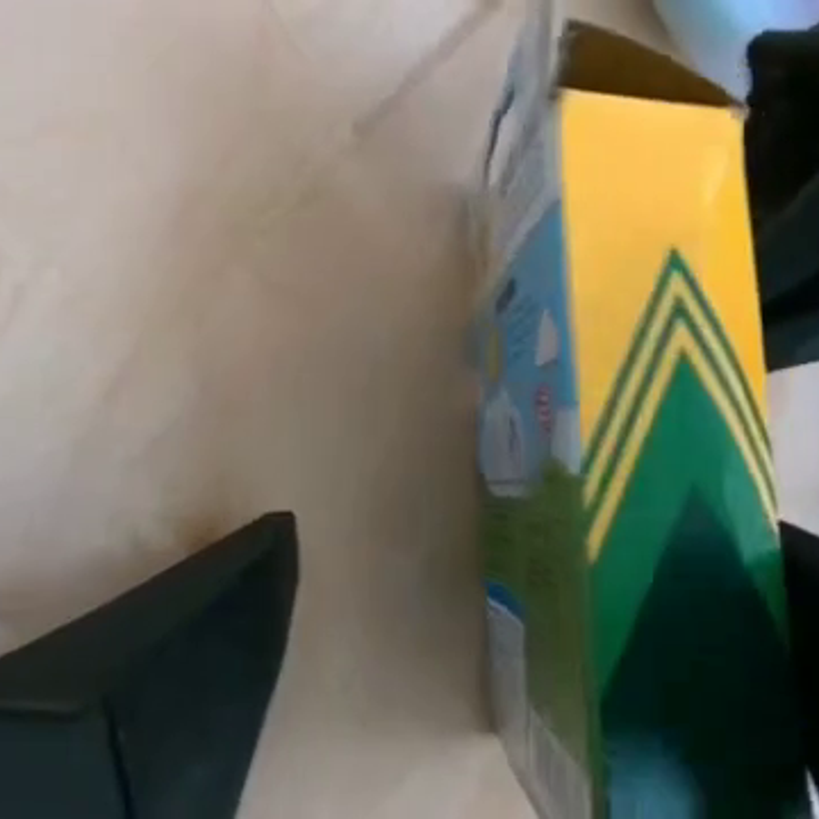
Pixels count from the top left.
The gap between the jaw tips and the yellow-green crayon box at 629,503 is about 3.0 centimeters.
